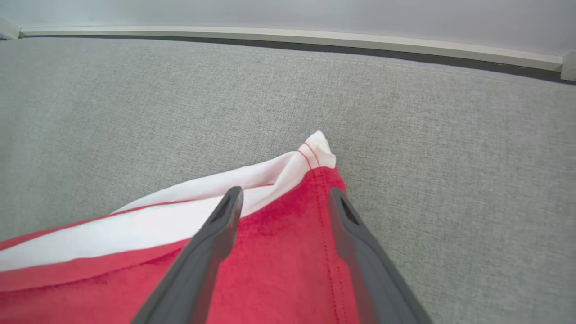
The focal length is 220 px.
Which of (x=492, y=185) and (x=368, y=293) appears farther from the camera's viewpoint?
(x=492, y=185)

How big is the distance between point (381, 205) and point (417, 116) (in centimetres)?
6.2

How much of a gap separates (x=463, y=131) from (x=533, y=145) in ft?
0.128

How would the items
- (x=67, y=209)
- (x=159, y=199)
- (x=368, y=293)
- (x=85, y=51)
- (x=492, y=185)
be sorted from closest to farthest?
1. (x=368, y=293)
2. (x=492, y=185)
3. (x=159, y=199)
4. (x=67, y=209)
5. (x=85, y=51)

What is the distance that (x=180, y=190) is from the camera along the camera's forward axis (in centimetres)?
16.0

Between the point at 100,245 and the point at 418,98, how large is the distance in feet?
0.822

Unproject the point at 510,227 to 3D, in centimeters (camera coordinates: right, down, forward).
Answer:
(11.9, 2.6, 11.2)

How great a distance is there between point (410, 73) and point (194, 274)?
16.8 cm

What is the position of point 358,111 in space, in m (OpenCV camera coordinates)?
(0.046, -0.044, 0.145)

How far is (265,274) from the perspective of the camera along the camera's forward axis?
0.139 meters

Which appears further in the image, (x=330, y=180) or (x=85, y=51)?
(x=85, y=51)

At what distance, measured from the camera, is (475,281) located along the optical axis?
0.356 ft

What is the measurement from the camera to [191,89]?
0.176 m

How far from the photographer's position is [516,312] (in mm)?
101

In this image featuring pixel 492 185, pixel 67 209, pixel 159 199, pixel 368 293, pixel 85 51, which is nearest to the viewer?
pixel 368 293

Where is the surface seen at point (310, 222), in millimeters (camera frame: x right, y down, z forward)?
(14, 28, 141)

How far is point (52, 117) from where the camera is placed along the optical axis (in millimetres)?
223

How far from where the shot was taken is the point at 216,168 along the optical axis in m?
0.156

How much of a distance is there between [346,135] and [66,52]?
333 millimetres

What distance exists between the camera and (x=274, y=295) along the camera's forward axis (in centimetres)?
13.5

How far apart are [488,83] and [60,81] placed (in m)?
0.393

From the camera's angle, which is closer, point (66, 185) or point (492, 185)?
point (492, 185)

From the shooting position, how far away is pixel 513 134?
125 millimetres
